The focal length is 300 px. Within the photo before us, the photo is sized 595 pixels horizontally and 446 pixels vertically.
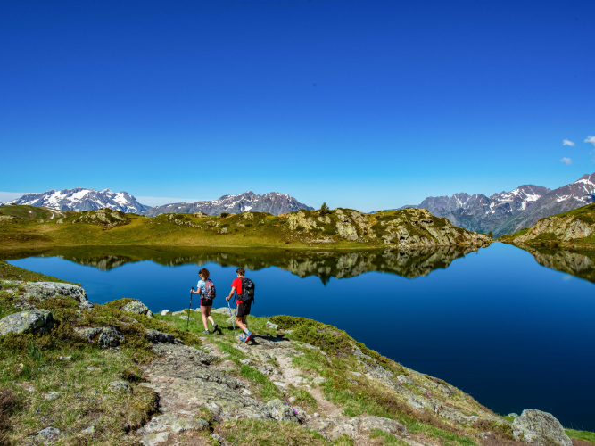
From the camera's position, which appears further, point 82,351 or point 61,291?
point 61,291

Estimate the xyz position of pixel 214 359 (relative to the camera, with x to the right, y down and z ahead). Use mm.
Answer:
(-4453, 7209, 15652)

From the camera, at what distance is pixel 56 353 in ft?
35.5

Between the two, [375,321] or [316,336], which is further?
[375,321]

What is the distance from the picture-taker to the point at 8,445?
6.27m

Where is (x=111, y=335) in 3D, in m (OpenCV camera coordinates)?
(-8.71, 5.28, 13.53)

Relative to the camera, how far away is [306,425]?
11113 mm

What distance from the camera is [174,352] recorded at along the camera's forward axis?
14.7 metres

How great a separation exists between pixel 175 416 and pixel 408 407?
1174 cm

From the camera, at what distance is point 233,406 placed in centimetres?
1058

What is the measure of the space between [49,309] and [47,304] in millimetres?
697

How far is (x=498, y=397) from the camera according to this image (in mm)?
25428

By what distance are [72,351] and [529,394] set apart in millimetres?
32616

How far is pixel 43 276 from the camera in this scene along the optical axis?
40742 millimetres

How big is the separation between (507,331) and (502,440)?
1281 inches

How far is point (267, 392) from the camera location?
13.3 meters

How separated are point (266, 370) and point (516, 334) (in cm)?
3805

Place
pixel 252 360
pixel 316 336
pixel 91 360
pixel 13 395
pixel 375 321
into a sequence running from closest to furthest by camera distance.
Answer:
pixel 13 395 < pixel 91 360 < pixel 252 360 < pixel 316 336 < pixel 375 321

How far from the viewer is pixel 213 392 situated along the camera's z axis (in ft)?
36.8

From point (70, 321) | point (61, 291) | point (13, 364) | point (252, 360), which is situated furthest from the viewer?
point (61, 291)

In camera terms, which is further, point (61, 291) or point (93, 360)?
point (61, 291)

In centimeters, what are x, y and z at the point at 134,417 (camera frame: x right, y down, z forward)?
(-473, 561, 838)

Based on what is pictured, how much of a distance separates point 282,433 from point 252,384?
5.19 metres
